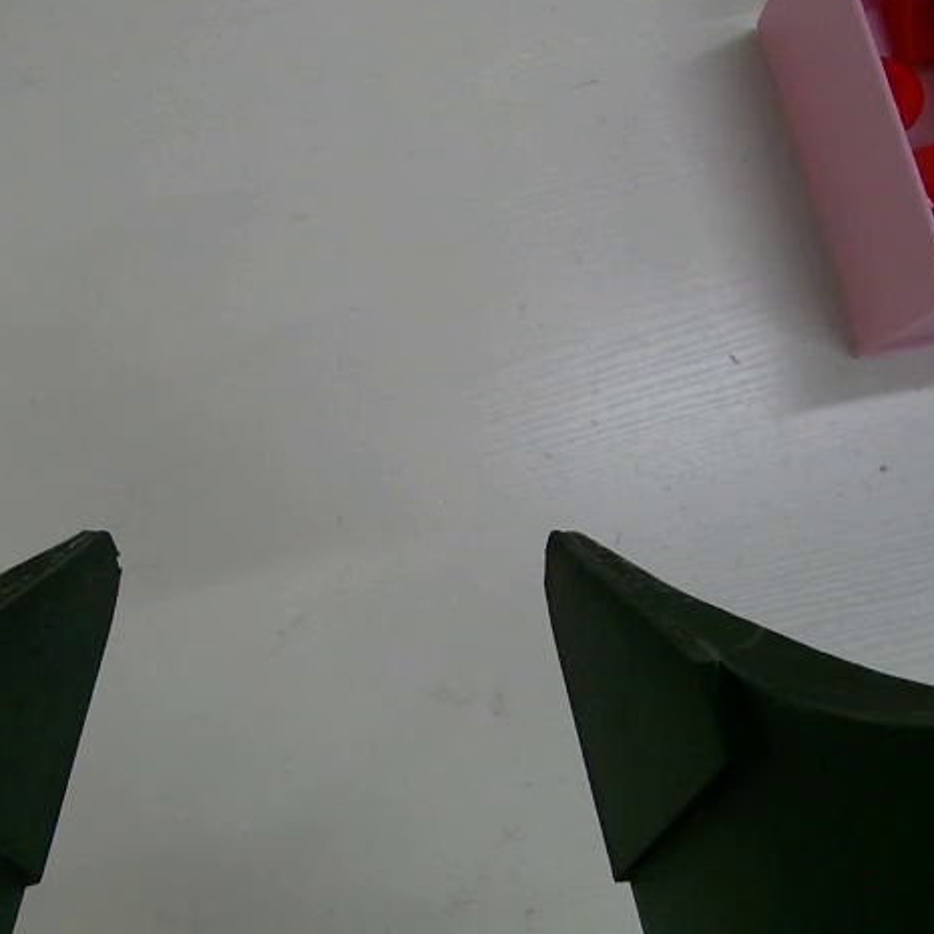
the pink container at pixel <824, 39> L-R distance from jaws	19.2 cm to the right
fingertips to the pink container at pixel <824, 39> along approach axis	24.2 cm
